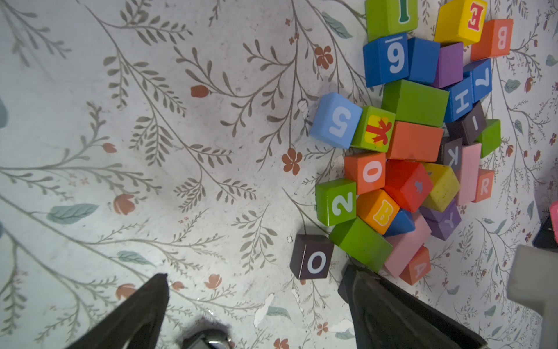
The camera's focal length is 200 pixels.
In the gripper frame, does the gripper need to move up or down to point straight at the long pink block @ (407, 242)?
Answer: It's down.
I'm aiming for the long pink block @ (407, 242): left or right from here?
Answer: Should be right.
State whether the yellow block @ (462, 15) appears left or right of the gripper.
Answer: For the yellow block @ (462, 15), it's right.
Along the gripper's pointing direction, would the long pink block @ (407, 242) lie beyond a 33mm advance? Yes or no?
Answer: Yes
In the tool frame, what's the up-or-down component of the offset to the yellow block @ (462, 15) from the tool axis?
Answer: Go 123mm up.
